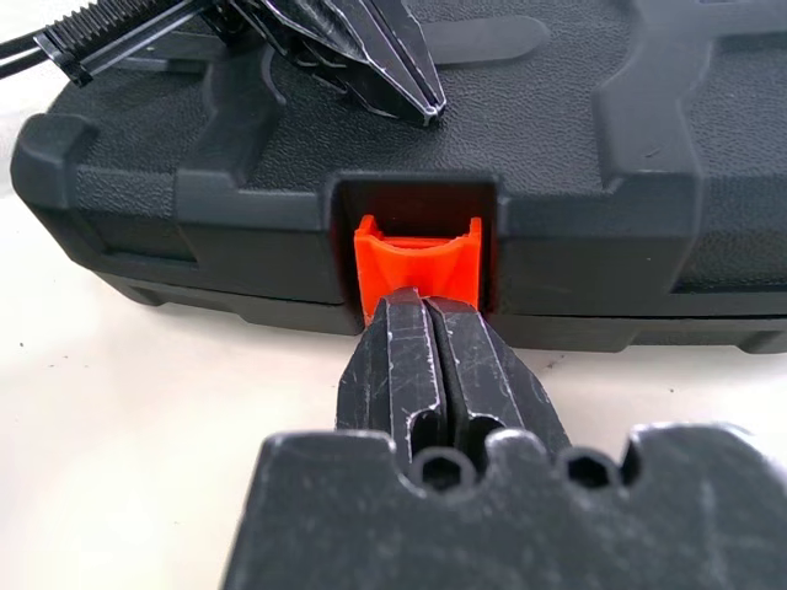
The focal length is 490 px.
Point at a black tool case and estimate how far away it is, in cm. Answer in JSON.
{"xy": [616, 154], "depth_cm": 10.4}
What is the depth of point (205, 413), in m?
0.146
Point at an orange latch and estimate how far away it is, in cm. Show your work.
Position in the image: (440, 267)
Endpoints: (357, 269), (480, 269)
Span in the image = 480 − 357 = 123 px
Physical span ≈ 2.6 cm
Depth = focal length × physical span / span in the image = 490 × 2.6 / 123 = 10.4 cm
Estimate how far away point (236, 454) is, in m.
0.138
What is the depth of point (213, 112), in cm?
13.2
